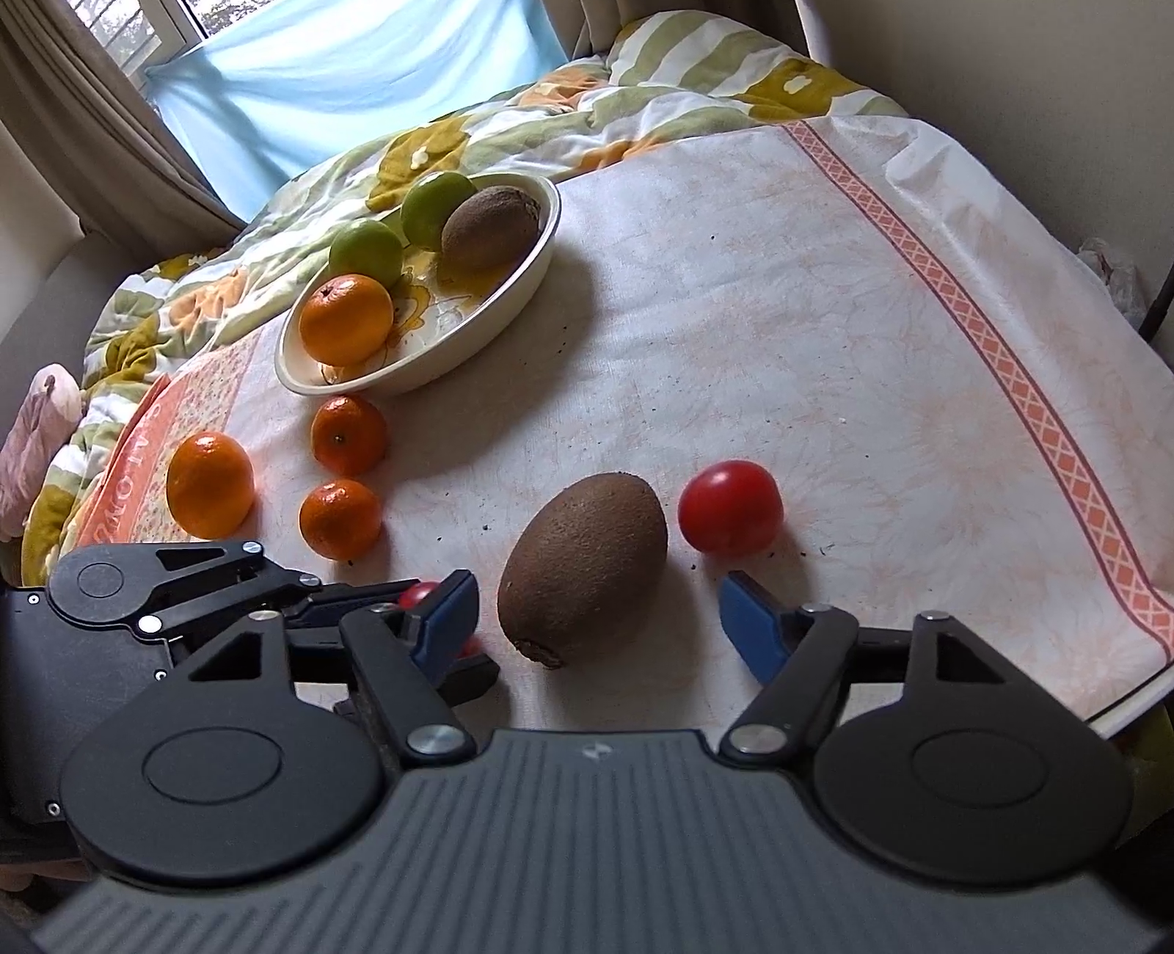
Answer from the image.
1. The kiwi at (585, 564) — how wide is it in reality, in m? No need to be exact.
roughly 0.04 m
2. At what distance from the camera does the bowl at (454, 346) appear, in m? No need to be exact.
roughly 0.25 m
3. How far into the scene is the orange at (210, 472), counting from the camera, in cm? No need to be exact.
roughly 25 cm
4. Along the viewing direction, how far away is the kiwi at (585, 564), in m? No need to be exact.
roughly 0.15 m
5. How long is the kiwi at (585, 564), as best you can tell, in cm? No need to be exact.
roughly 6 cm
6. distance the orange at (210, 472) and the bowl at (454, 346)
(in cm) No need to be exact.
roughly 16 cm
